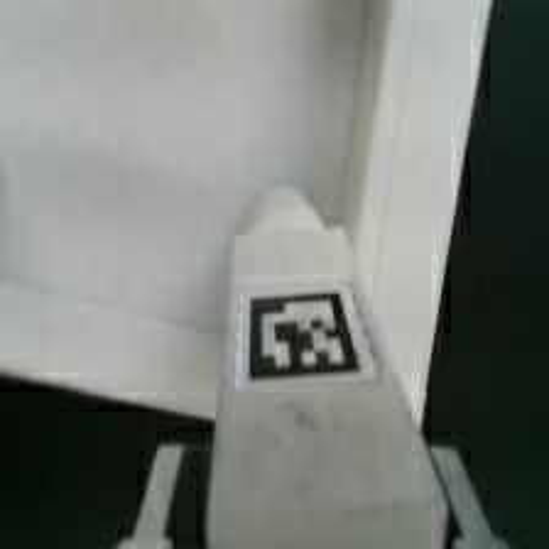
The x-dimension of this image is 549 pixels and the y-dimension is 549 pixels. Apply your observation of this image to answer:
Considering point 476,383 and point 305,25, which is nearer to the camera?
point 305,25

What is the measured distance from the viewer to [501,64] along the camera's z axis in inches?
5.43

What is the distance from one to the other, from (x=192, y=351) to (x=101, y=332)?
3.1 centimetres

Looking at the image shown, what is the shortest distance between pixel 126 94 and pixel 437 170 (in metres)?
0.102

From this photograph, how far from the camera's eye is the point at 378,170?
0.114 m

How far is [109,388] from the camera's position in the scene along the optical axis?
0.123 metres

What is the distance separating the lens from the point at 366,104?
0.121m

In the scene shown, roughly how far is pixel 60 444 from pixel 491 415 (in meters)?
0.173

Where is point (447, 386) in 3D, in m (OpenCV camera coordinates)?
(0.068, 0.026, 0.156)

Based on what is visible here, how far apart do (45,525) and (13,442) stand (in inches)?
0.91

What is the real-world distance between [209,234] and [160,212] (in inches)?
0.71

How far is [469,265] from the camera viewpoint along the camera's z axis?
14.9cm

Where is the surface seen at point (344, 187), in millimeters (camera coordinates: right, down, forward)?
(24, -17, 139)

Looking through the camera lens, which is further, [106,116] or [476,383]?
[476,383]

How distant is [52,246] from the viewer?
5.51 inches

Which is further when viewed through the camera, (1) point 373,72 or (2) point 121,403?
(2) point 121,403

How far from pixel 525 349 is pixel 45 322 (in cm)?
18.0

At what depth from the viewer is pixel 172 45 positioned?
13.1 centimetres

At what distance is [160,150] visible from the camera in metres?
0.137

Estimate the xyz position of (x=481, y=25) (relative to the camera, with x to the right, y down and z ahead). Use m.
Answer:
(0.056, -0.038, 0.107)

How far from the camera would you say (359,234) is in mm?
117
